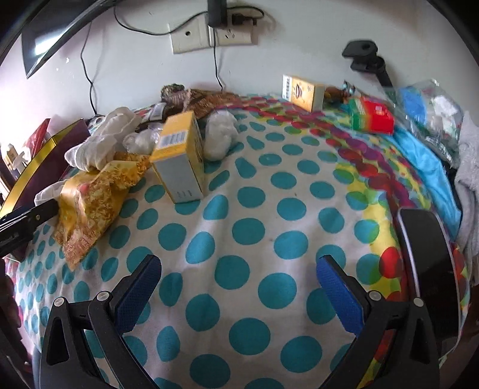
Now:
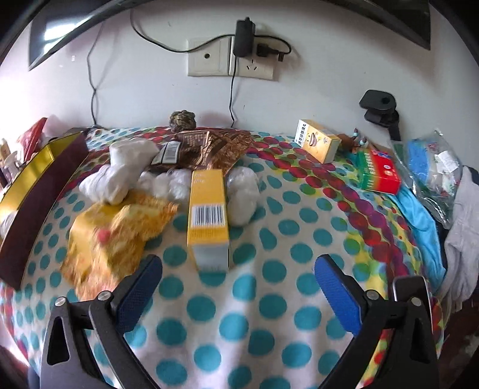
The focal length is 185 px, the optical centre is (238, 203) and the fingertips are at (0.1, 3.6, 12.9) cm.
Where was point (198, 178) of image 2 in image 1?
[172, 120]
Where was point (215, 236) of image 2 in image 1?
[175, 150]
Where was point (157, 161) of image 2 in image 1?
[145, 120]
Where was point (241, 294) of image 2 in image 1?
[210, 214]
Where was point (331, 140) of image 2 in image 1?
[314, 87]
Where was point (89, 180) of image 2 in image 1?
[76, 148]
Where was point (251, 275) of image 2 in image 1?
[221, 195]
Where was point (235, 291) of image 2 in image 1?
[205, 212]
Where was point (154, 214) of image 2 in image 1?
[132, 165]
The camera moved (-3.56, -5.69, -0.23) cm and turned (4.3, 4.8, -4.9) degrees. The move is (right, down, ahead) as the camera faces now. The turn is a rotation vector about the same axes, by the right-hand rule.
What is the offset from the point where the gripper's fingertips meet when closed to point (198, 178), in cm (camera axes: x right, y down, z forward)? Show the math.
Match in image 1: (172, 120)
Lens distortion: too large to triangulate
Depth ~ 17.1 cm
Right of the camera = (x - centre x) * depth / focal length = (198 - 238) * 17.1 / 185 = -3.7 cm
Down from the camera = (y - centre y) * depth / focal length = (178 - 203) * 17.1 / 185 = -2.3 cm
Offset = (right, down, depth) - fingertips = (-3.7, -2.3, 17.1) - (0.1, 3.6, 12.9) = (-3.8, -5.9, 4.2) cm
Between the fingers? no
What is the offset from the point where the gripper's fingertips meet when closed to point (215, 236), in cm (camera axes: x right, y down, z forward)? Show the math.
Match in image 1: (175, 150)
Lens distortion: small
Without the rotation = (175, 150) rotated by (-4.3, -4.8, 4.9) degrees = (163, 157)
Disparity in y = 157 - 236 = -79 px
Pixels from centre = 157 - 203 = -46 px
Depth = (focal length * move down - pixels from centre * move ahead) / disparity = (185 * (-5.69) - (-46) * (-0.23)) / (-79) = (-1052.65 - 10.58) / (-79) = -1063.23 / (-79) = 13.5 cm
Right of the camera = (x - centre x) * depth / focal length = (215 - 238) * 13.5 / 185 = -1.7 cm
Down from the camera = (y - centre y) * depth / focal length = (236 - 203) * 13.5 / 185 = 2.4 cm
Offset = (right, down, depth) - fingertips = (-1.7, 2.4, 13.5) - (0.1, 3.6, 12.9) = (-1.8, -1.2, 0.6) cm
Between the fingers? maybe
